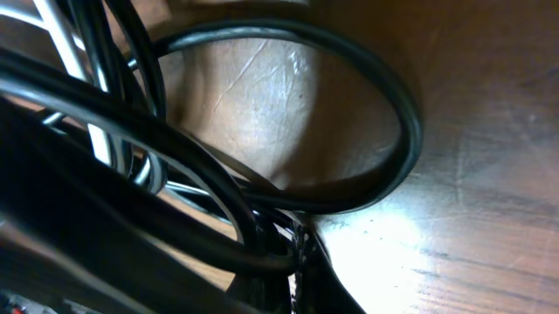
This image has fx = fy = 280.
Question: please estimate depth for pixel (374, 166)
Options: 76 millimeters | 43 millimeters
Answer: 76 millimeters

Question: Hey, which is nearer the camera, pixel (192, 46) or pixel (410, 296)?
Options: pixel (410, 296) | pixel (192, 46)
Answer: pixel (192, 46)

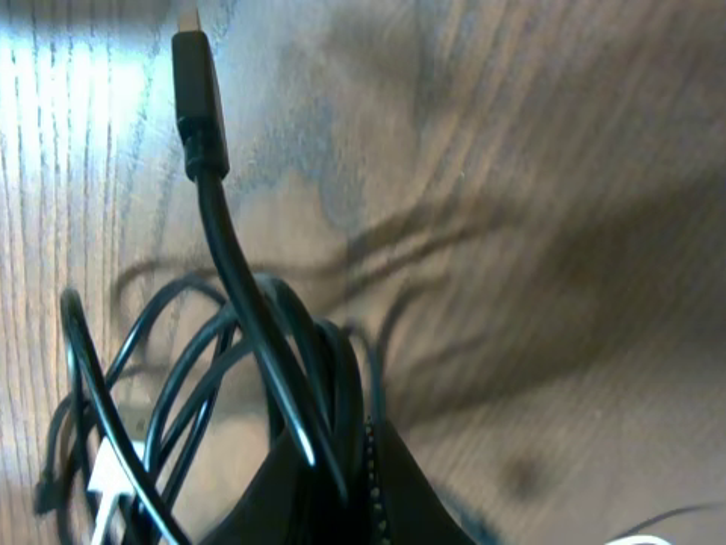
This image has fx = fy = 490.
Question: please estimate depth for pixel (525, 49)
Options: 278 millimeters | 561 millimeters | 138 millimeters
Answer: 138 millimeters

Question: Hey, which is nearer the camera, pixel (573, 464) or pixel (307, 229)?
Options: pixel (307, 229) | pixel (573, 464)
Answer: pixel (307, 229)

